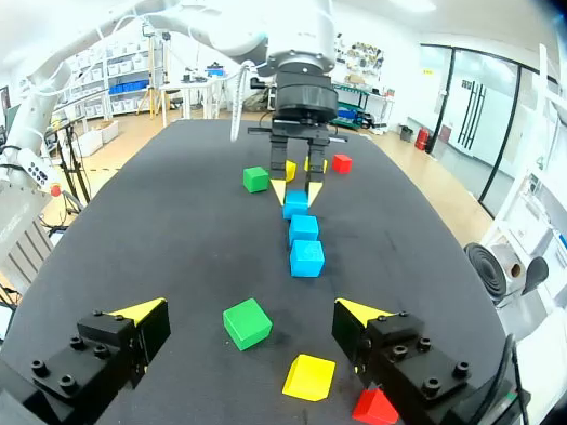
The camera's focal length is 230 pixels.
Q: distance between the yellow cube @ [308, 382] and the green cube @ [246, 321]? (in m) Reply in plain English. The 3D distance between the yellow cube @ [308, 382] and the green cube @ [246, 321] comes to 0.07m.
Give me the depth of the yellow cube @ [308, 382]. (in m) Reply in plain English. The distance between the lens and the yellow cube @ [308, 382] is 0.13m.
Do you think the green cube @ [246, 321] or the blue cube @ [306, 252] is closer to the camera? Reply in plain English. Between the green cube @ [246, 321] and the blue cube @ [306, 252], the one closer to the camera is the green cube.
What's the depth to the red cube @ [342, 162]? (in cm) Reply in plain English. The red cube @ [342, 162] sits 44cm from the camera.
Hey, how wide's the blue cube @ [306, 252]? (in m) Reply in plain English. The blue cube @ [306, 252] is approximately 0.04m in width.
